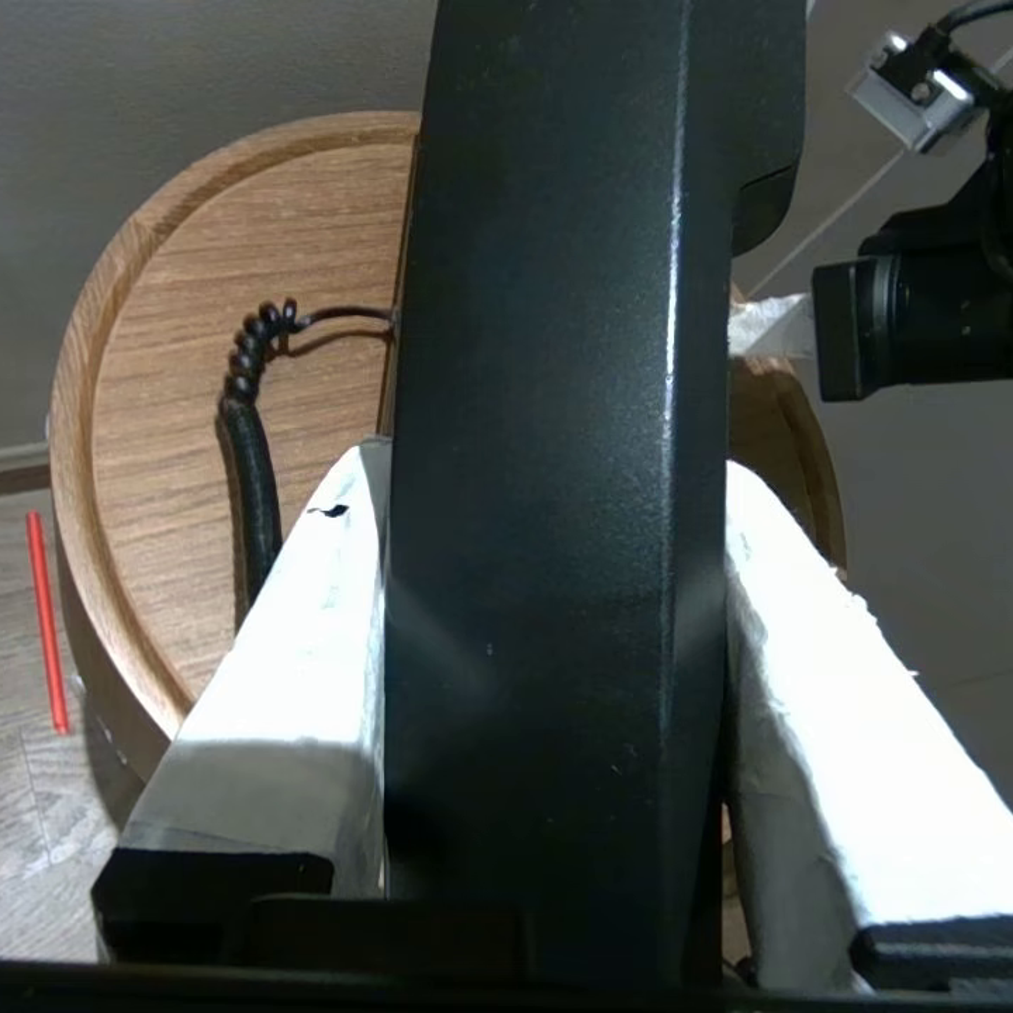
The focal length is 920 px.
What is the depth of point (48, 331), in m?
0.743
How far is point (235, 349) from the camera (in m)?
0.428
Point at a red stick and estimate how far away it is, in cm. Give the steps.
Pixel: (55, 694)
Opposite edges: (32, 511), (61, 734)
Span in pixels = sqrt((61 - 32)^2 + (734 - 511)^2) = 225 px
True span: about 24.5 cm
Depth = focal length * true span / span in pixels = 920 * 24.5 / 225 = 100.2 cm
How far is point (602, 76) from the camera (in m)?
0.097
